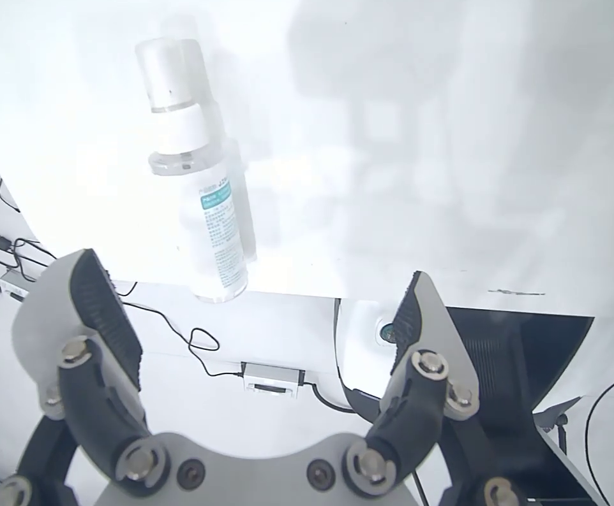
### how far between the spot at (223,238) and the spot at (236,59)
[inches] No need to be exact. Answer in JSON.
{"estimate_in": 4}

### Could you estimate how far the spot at (505,338) is from the camera in inches? No need to be exact. Answer in JSON.
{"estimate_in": 28}

### From where this photo was taken, how far away is the spot at (202,239) in inches? No need to be exact. Answer in JSON.
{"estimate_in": 6}

### Could you estimate how far the spot at (277,55) is from the camera in inches? No need to be exact. Answer in JSON.
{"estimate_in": 6}

